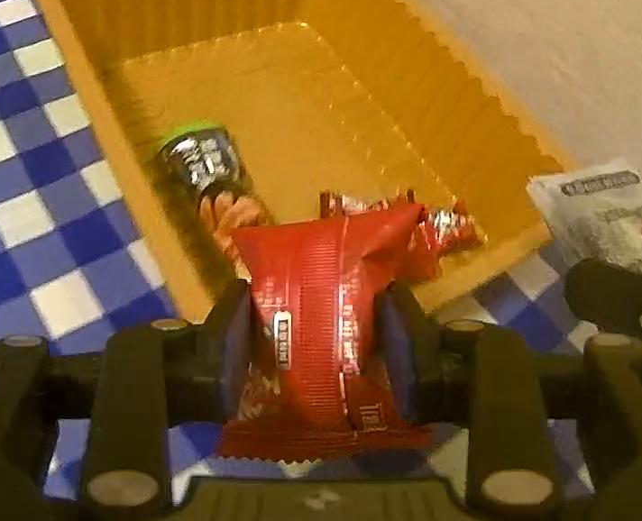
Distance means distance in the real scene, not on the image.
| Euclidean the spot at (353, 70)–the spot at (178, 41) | 5 in |
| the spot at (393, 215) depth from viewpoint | 6 in |
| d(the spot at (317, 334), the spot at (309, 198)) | 9 in |
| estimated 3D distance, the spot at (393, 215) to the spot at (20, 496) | 5 in |
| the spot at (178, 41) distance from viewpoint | 16 in |
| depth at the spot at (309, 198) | 15 in |
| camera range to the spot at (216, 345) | 4 in |
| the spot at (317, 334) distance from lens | 6 in |
